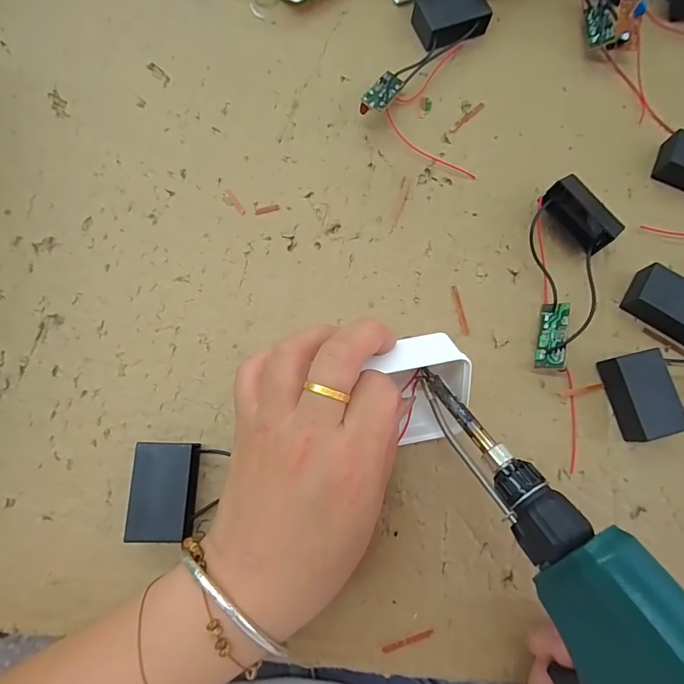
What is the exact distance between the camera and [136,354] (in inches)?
9.36

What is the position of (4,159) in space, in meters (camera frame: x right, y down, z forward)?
(-0.217, -0.118, 0.264)

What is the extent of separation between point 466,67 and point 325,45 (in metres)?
0.102

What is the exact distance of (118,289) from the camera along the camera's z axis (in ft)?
0.807

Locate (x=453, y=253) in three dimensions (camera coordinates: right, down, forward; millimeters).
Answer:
(71, -57, 261)

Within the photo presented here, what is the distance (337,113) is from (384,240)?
9.9cm

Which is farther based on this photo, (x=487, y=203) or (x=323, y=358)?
(x=487, y=203)

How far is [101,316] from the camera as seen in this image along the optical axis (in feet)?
0.795

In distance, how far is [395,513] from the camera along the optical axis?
0.732 ft

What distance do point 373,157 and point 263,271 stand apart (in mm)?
108

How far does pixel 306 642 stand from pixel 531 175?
0.311 metres

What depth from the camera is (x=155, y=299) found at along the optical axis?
0.246 meters

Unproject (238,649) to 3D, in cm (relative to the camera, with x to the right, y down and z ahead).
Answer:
(-4.0, 12.0, 15.9)

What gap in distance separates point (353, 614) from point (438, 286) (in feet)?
0.620

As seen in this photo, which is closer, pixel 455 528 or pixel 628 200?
pixel 455 528

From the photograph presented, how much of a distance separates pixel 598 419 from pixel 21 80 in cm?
42.8

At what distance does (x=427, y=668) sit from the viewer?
0.675 ft

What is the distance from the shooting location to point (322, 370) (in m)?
0.162

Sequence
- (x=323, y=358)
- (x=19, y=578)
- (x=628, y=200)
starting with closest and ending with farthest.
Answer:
(x=323, y=358) → (x=19, y=578) → (x=628, y=200)

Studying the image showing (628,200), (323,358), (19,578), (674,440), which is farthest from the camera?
(628,200)

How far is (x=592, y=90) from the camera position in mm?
293

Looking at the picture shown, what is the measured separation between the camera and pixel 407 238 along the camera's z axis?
0.859 feet

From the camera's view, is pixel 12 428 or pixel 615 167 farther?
pixel 615 167
